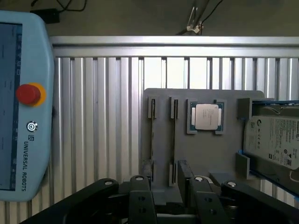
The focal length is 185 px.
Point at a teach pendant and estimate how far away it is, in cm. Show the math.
Pixel: (23, 107)
Edge pixels: (27, 12), (27, 200)
Span in the image = 200 - 12 = 188 px
Physical span ≈ 29.1 cm
Distance = focal length · physical span / span in the image = 185 · 29.1 / 188 = 28.6 cm
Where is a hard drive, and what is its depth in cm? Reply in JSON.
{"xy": [275, 140], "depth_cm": 23.4}
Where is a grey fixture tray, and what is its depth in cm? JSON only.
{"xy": [205, 154], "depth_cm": 31.5}
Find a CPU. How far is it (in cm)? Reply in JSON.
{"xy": [205, 116], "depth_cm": 30.0}
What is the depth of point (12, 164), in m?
0.29
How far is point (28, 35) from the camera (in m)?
0.28
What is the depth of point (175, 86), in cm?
32.1
